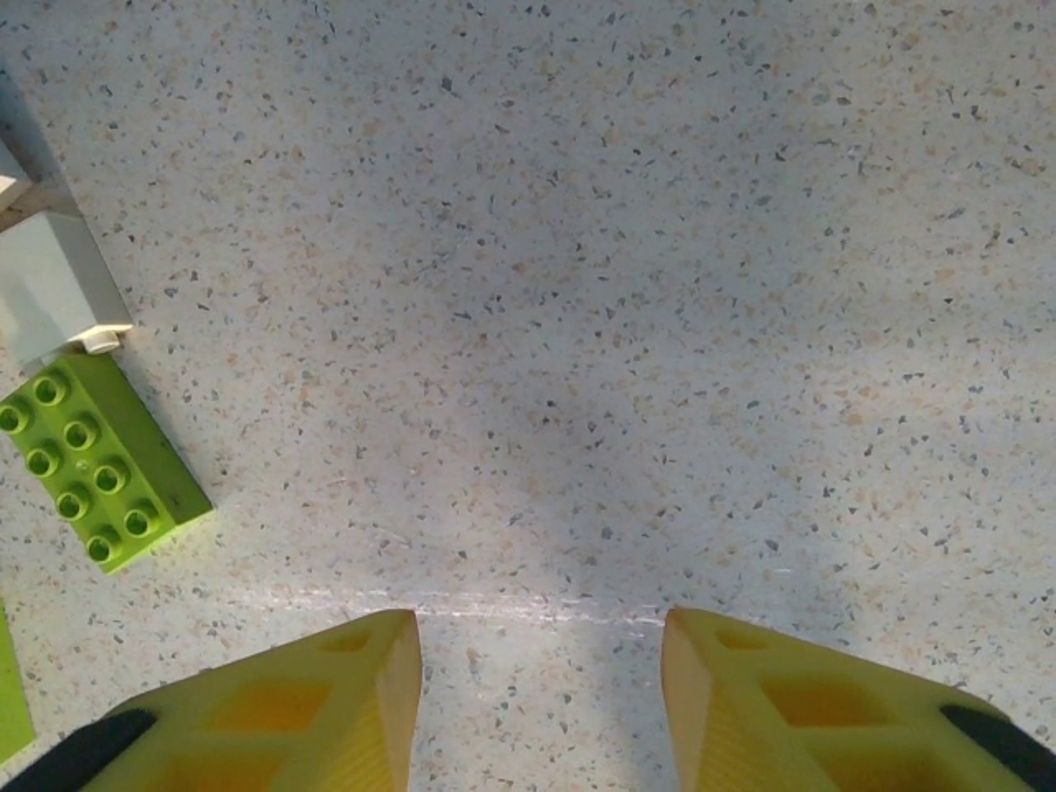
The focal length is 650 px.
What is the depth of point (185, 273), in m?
0.207
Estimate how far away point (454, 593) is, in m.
0.210
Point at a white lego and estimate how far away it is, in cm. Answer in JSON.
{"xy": [60, 297], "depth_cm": 19.6}
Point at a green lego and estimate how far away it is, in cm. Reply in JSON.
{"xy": [86, 436], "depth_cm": 19.6}
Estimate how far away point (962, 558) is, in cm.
19.1
